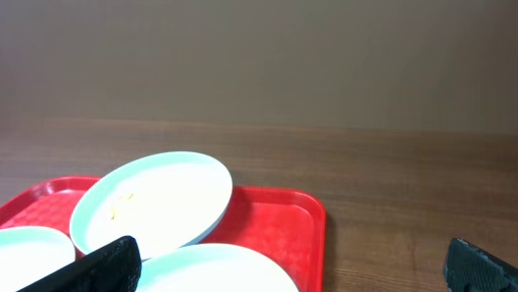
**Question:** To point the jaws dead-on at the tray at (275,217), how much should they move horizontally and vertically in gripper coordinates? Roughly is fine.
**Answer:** Left by 2 centimeters / down by 18 centimeters.

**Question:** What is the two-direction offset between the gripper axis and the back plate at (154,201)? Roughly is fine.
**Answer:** Left by 18 centimeters / down by 17 centimeters.

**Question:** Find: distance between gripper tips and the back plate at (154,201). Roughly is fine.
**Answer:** 36 centimeters.

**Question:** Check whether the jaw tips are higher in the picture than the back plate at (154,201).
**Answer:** No.

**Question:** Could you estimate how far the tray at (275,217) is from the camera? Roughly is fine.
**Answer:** 38 centimeters.

